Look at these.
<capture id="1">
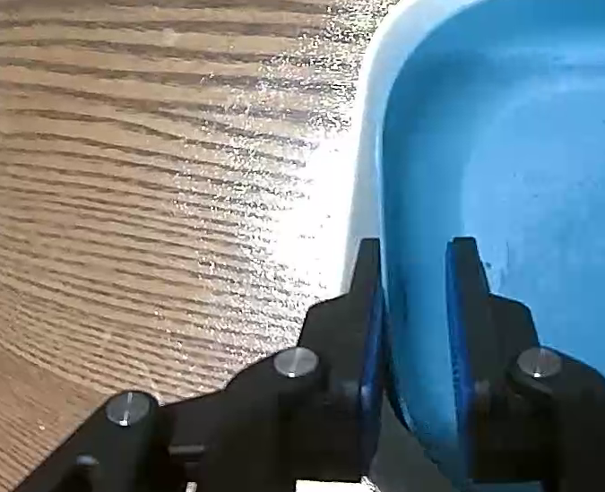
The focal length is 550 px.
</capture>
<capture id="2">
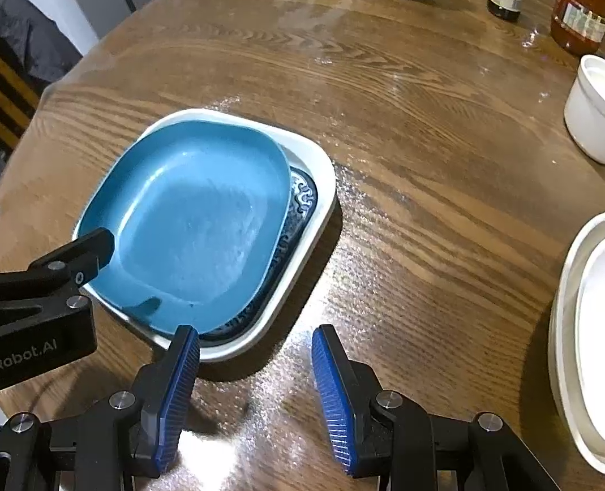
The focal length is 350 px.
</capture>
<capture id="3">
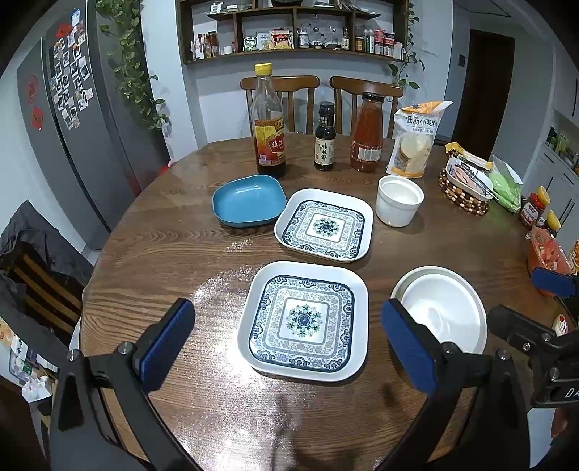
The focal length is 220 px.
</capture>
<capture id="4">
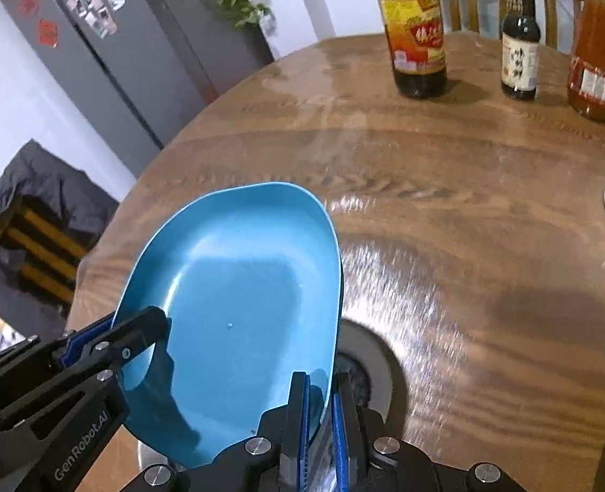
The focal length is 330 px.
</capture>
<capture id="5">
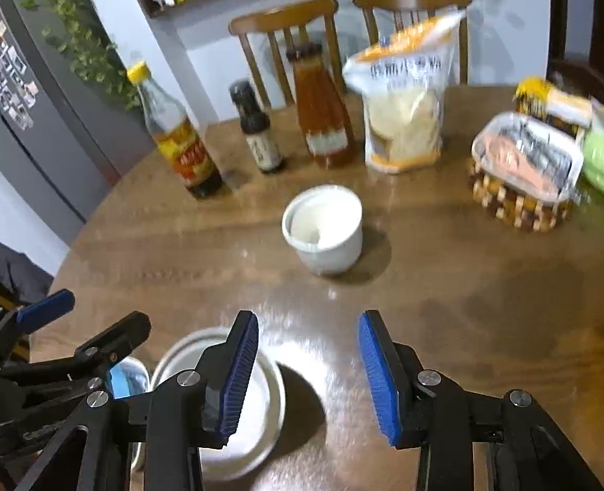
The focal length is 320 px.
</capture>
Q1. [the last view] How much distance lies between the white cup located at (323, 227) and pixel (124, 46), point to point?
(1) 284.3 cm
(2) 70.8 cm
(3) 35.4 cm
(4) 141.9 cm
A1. 4

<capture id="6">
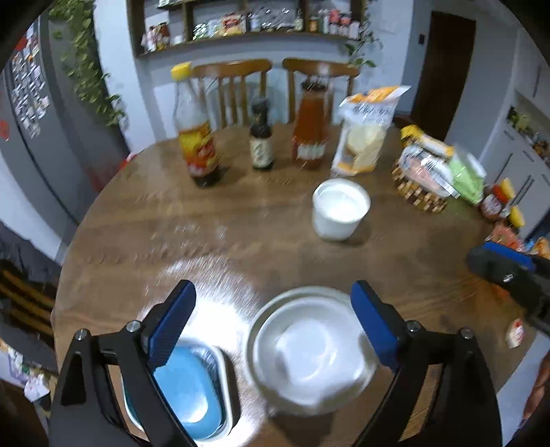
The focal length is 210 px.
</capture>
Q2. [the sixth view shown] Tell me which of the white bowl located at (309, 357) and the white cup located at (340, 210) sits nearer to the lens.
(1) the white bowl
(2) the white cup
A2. 1

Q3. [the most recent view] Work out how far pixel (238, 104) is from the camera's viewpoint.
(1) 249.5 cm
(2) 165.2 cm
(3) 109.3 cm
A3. 3

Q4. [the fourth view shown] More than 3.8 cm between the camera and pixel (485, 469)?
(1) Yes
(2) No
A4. 1

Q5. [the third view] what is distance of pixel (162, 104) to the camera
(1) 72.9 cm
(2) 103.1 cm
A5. 2

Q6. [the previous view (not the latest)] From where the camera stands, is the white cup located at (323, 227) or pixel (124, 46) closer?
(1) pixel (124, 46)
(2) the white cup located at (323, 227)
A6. 2

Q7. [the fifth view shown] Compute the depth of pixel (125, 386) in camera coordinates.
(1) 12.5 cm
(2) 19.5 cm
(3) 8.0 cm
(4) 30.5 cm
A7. 4

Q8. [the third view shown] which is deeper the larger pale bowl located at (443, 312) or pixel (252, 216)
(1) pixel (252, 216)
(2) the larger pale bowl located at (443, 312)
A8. 1

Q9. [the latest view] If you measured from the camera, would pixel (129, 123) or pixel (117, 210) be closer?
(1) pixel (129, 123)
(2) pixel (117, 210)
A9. 2

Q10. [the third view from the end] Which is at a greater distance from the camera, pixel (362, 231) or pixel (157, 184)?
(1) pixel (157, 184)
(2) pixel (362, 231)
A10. 1

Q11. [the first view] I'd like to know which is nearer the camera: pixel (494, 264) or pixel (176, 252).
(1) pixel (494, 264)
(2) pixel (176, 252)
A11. 1

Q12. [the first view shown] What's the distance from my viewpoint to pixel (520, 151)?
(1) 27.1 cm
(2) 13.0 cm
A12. 2

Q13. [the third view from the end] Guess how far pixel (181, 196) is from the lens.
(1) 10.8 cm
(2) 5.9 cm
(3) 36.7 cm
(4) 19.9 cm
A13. 3

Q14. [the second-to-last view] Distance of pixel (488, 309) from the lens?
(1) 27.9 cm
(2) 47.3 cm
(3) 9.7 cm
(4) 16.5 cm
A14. 1

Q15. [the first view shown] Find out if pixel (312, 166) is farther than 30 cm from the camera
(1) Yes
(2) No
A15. 2

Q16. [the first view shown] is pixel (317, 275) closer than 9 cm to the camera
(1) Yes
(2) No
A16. 2

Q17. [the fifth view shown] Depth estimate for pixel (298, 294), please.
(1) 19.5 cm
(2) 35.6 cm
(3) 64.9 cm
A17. 2

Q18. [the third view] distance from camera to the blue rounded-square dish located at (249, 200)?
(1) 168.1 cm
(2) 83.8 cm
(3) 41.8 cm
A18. 3

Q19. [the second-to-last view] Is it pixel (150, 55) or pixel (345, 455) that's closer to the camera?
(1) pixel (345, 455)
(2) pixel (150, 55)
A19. 1

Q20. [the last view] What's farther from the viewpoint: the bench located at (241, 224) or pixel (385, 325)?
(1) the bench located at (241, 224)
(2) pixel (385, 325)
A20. 1

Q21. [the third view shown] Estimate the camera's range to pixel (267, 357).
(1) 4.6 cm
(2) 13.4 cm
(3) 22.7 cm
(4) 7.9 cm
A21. 3

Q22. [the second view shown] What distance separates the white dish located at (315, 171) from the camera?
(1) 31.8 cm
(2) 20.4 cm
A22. 2

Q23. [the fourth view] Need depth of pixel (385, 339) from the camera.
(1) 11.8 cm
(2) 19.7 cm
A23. 2

